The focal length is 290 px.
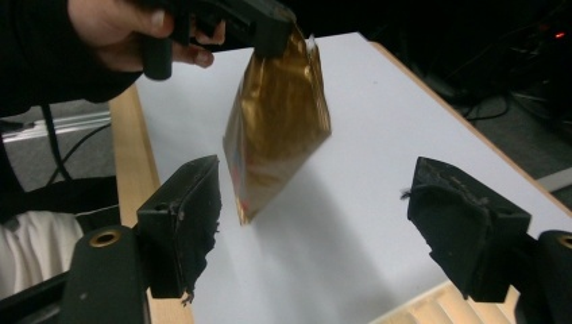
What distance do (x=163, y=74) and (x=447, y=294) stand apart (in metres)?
0.326

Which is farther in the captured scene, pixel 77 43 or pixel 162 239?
pixel 77 43

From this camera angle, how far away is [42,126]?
1.188 m

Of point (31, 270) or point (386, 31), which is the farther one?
point (386, 31)

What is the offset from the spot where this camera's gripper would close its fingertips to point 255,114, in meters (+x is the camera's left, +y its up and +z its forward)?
(0.028, 0.037, 0.078)

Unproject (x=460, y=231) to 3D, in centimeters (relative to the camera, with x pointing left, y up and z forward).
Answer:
(-4.5, -1.8, 7.5)

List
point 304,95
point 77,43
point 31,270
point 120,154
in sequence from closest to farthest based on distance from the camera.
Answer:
point 304,95 → point 77,43 → point 31,270 → point 120,154

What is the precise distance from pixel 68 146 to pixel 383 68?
1212 millimetres

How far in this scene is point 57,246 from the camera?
0.338 m

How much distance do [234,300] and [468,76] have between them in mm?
1705

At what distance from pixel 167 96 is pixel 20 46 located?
0.854 feet

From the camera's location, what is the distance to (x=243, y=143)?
0.204 meters

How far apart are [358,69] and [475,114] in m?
1.385

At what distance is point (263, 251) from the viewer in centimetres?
33.2

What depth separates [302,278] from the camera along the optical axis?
12.46 inches

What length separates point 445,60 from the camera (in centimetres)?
150.8

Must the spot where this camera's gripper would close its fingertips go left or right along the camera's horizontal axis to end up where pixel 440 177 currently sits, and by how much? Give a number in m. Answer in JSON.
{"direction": "right", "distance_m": 0.035}

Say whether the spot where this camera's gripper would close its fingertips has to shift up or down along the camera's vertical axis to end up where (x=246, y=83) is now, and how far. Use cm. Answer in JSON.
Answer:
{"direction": "up", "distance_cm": 5.9}

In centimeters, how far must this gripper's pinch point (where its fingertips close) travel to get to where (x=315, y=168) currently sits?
30.6

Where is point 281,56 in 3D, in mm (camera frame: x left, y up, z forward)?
(2, 63, 174)

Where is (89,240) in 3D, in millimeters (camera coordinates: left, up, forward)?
(42, -17, 62)

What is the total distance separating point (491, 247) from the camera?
6.7cm

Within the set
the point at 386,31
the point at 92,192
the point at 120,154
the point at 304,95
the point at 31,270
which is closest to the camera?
the point at 304,95

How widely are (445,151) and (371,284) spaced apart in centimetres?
26.3

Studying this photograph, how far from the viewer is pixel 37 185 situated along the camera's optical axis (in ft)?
3.387

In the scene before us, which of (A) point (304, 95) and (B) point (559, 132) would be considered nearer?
(A) point (304, 95)

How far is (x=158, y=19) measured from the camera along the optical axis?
18.0 cm
